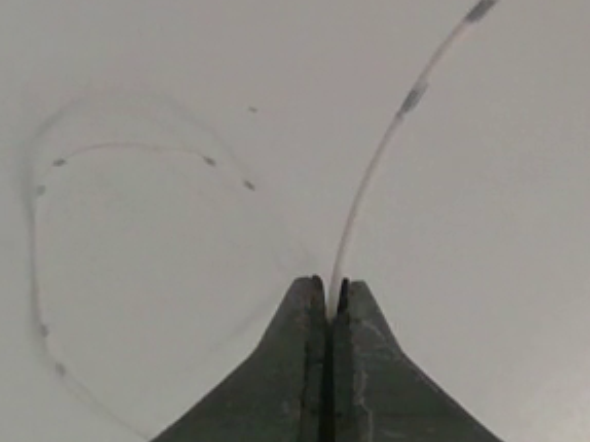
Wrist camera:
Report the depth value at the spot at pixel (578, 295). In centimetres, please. 30.0 centimetres
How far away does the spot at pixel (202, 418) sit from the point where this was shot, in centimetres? 9.0 centimetres
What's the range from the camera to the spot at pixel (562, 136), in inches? 11.5 inches
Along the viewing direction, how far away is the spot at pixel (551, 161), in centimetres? 29.4 centimetres
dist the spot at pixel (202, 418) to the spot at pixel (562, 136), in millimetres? 231 millimetres
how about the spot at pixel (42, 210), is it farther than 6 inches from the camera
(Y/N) Y
